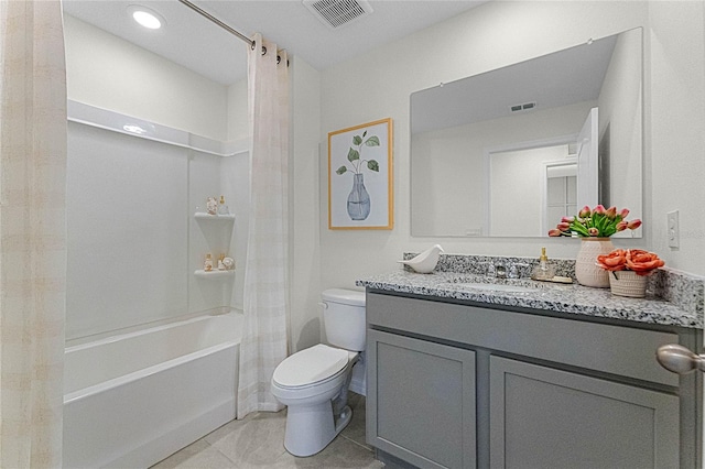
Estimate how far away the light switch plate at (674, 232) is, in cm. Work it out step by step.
Endpoints: (672, 210), (674, 250)
True size ≈ 13.5 cm
Size in the image = √((674 - 672)² + (250 - 210)²) = 40 px
Focal length ≈ 310 px
Depth = focal length × true size / size in the image = 310 × 13.5 / 40 = 104.6 cm
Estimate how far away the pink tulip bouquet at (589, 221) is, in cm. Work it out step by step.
Endpoints: (557, 224), (642, 224)
True size ≈ 36.5 cm
Size in the image = 642 - 557 = 85 px
Depth = focal length × true size / size in the image = 310 × 36.5 / 85 = 133.1 cm
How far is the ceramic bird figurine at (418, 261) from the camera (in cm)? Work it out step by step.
Endpoints: (403, 265), (442, 248)
True size ≈ 24.2 cm
Size in the image = √((442 - 403)² + (265 - 248)²) = 43 px
Depth = focal length × true size / size in the image = 310 × 24.2 / 43 = 174.5 cm
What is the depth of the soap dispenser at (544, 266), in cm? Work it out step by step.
Endpoints: (543, 247), (543, 281)
True size ≈ 16.7 cm
Size in the image = 281 - 247 = 34 px
Depth = focal length × true size / size in the image = 310 × 16.7 / 34 = 152.3 cm
